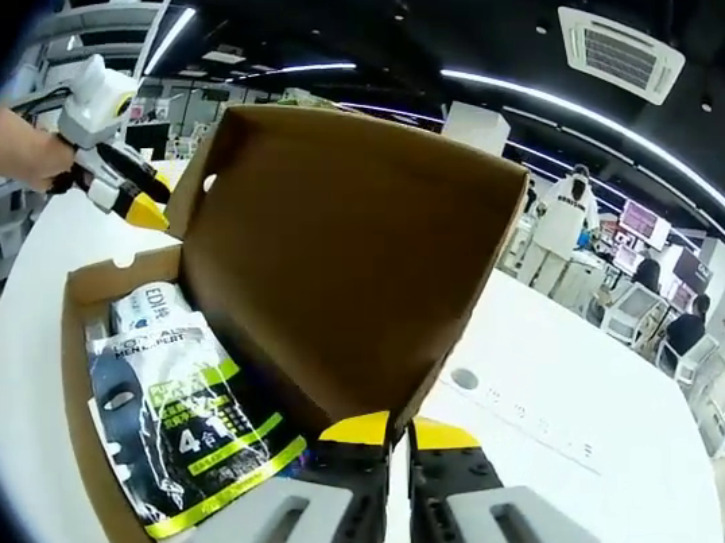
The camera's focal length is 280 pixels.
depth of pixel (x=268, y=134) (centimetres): 20.9
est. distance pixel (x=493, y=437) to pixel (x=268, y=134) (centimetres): 37.5
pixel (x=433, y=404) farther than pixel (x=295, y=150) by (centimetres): 9.7
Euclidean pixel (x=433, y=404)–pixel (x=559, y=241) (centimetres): 250.9
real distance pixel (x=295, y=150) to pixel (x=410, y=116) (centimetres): 648.7
